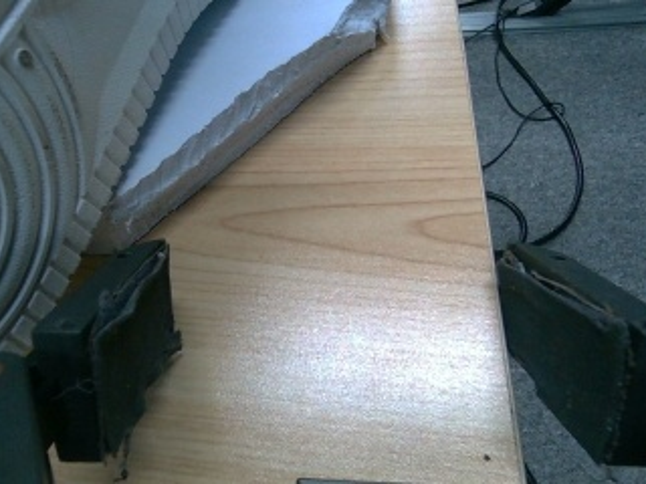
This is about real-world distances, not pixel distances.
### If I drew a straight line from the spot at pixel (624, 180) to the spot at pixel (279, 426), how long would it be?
Roughly 101.4 centimeters.

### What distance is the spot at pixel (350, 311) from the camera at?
Looks like 10.3 centimeters.

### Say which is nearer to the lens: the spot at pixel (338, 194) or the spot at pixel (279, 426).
Looks like the spot at pixel (279, 426).

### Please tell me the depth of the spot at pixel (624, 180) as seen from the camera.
Roughly 89.3 centimeters.

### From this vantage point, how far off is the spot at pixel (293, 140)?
Roughly 13.5 centimeters from the viewpoint.

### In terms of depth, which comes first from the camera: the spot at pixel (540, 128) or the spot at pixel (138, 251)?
The spot at pixel (138, 251) is the nearer one.

